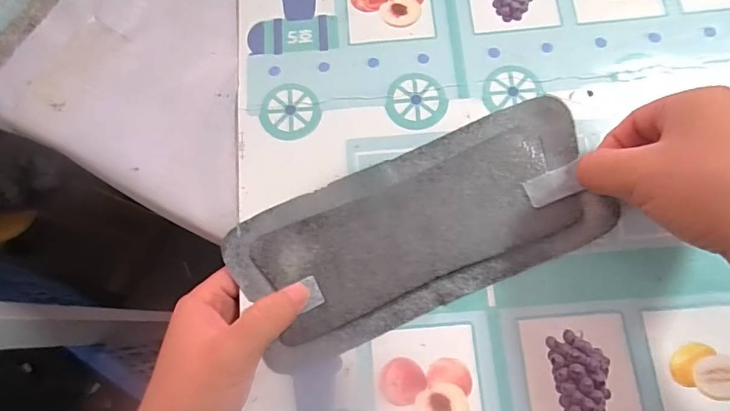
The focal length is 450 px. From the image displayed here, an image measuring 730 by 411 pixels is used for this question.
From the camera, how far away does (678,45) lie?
1.000 ft

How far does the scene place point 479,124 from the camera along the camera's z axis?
0.967ft

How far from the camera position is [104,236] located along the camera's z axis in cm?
108.2

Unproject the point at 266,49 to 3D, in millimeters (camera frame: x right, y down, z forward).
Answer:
(-69, -109, 315)

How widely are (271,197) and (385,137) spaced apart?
84 mm

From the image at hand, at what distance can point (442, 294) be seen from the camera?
0.882ft

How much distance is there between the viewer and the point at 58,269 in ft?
3.436

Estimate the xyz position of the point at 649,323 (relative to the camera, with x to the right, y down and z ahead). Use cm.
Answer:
(16.5, 6.9, 26.1)

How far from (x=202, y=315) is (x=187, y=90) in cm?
15.4

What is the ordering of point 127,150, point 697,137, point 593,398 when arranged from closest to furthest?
point 697,137
point 593,398
point 127,150

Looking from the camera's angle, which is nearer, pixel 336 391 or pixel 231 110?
pixel 336 391

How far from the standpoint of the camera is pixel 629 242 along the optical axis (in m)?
0.274

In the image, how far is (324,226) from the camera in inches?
10.99

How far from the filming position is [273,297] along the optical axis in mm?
253

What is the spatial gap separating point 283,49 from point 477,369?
0.245 m

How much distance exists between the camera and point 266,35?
31.8 cm

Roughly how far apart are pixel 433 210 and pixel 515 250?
5.5 centimetres

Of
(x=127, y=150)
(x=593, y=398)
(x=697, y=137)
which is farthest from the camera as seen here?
(x=127, y=150)

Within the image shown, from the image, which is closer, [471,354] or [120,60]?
[471,354]

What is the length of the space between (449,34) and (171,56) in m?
0.196

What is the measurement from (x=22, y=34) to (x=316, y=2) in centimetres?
21.5

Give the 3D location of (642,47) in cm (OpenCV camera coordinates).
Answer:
(18.9, -10.8, 30.6)

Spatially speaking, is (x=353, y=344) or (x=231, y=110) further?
(x=231, y=110)
